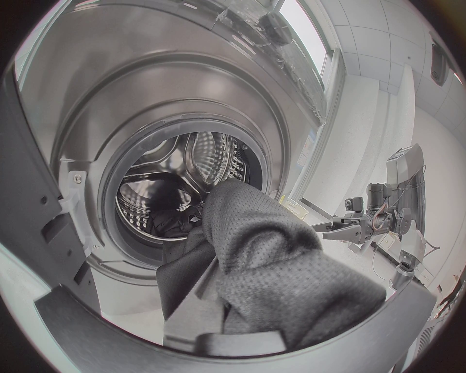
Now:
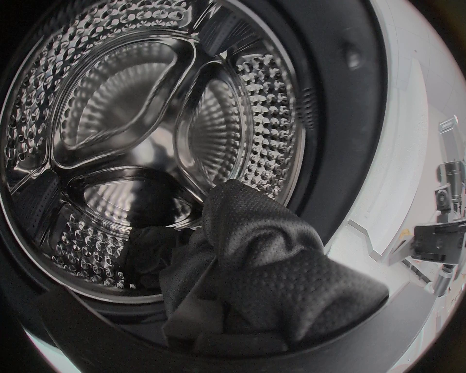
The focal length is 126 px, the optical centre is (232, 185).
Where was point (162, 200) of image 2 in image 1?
[173, 192]
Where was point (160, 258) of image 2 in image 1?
[177, 221]
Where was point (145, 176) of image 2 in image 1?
[164, 177]
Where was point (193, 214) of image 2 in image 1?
[192, 201]
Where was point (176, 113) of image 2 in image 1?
[185, 140]
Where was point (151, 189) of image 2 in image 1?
[167, 185]
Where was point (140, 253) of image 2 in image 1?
[162, 222]
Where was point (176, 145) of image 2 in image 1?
[184, 159]
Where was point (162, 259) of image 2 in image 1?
[178, 222]
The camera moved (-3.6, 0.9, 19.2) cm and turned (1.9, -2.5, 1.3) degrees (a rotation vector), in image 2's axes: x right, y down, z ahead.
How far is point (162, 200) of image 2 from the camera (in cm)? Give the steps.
Same point in image 1: (173, 192)
Lens distortion: too large to triangulate
Depth by eye ~ 30.4 cm
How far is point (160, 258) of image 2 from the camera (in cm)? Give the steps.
Same point in image 1: (177, 221)
Lens distortion: too large to triangulate
Depth by eye ~ 16.3 cm
